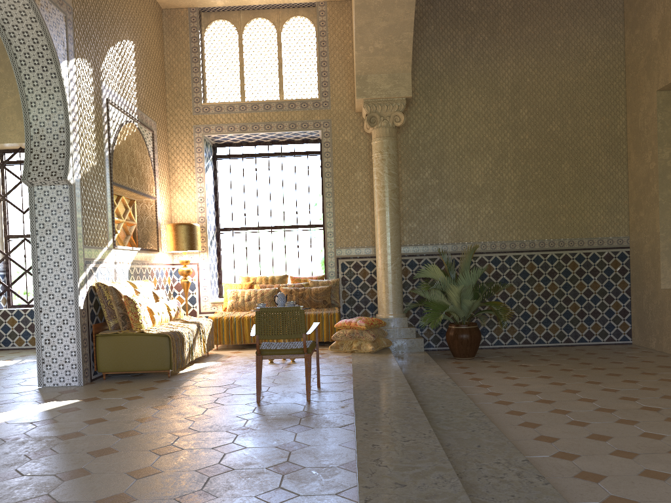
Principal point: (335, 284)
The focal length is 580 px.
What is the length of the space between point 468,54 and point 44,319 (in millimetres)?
10726

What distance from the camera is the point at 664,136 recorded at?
1227 cm

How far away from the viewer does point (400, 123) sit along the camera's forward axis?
12.7 metres

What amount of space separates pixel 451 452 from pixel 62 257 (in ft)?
21.5

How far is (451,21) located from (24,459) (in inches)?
498

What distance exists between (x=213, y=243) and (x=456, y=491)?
11.2 meters

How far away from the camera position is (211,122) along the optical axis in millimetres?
13789

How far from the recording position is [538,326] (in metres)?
13.8

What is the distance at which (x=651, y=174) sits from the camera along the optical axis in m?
12.6

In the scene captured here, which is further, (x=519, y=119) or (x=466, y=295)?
(x=519, y=119)

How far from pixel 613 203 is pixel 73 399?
12.1m

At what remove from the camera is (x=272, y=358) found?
7612 mm

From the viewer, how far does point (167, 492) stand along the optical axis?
4.42 metres

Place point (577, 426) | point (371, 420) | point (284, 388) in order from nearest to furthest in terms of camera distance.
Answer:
point (371, 420)
point (577, 426)
point (284, 388)

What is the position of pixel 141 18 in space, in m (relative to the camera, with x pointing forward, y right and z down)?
(12.26, -4.10, -5.62)

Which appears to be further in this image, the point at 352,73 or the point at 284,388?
the point at 352,73

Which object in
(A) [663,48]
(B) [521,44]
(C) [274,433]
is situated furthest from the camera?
(B) [521,44]

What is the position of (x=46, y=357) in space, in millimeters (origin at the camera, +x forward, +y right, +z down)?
(8946, -4461, 1142)

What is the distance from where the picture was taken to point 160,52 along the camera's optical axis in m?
13.5

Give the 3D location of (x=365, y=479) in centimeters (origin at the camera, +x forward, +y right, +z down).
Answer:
(456, 24, 153)

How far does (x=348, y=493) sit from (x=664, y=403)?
19.2 ft

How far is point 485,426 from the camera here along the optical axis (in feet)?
21.6
